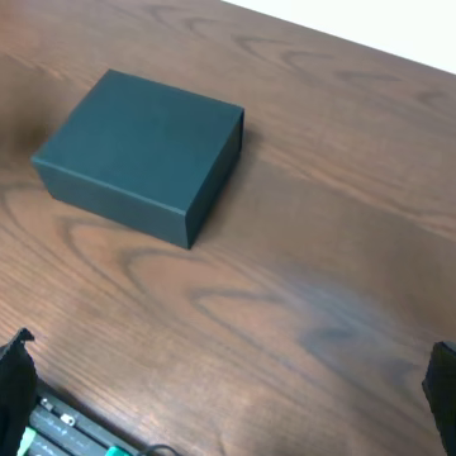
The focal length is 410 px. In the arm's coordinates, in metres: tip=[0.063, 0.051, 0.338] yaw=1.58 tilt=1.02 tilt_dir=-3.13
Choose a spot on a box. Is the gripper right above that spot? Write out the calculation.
Box: pixel (138, 157)
Going straight down, the gripper lands: below the image
Gap right in the image ≈ -0.106 m
Gap up in the image ≈ 0.310 m
Image right, in the arm's axes = (cos(yaw), sin(yaw)) = (cos(1.58), sin(1.58)) = (-0.009, 1.000)
Image up, in the arm's axes = (-sin(yaw), cos(yaw)) = (-1.000, -0.009)
Move = gap right × image right + gap up × image up = -0.106 × (-0.009, 1.000) + 0.310 × (-1.000, -0.009) = (-0.309, -0.109) m
Target = tip + move = (0.063, 0.051) + (-0.309, -0.109) = (-0.246, -0.058) m
Distance to move = √((-0.309)² + (-0.109)²) = 0.328 m
Lined up (within 0.02 m)? 0.328 ≥ 0.02, so no
